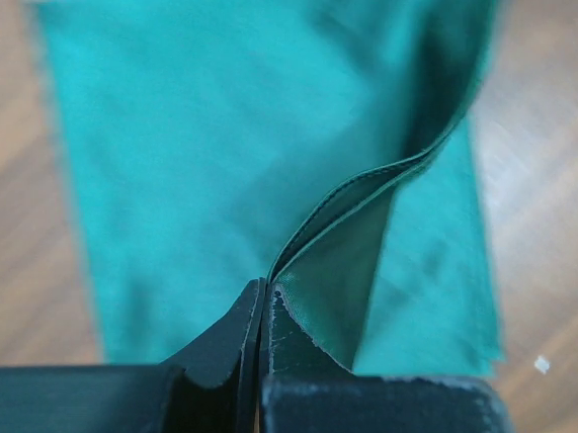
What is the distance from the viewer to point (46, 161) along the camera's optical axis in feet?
0.749

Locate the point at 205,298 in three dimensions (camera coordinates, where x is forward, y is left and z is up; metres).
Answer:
(0.233, 0.049, -0.049)

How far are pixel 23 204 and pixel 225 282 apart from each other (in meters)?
0.128

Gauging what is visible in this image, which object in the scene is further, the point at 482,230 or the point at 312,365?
the point at 482,230

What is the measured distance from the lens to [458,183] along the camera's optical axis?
0.222 metres

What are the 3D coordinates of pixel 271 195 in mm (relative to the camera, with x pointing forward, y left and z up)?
(226, 10, 12)

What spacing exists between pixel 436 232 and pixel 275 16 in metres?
0.149

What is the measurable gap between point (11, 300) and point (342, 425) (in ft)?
0.900

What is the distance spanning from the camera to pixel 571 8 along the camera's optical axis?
0.213 meters

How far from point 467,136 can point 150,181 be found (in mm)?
180

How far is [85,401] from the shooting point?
0.031 m

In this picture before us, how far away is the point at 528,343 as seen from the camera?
0.771ft

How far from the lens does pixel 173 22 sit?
0.215 meters

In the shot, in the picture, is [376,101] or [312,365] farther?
[376,101]

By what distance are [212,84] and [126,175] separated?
0.231 feet

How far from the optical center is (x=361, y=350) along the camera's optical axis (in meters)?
0.231

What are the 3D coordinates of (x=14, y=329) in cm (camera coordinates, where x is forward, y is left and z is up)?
(24.1, 17.1, -7.0)

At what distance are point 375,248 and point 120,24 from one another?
0.616 ft

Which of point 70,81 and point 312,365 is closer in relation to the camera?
point 312,365

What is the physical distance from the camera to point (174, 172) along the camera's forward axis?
0.224 m

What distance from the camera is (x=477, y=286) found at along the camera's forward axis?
0.752 feet
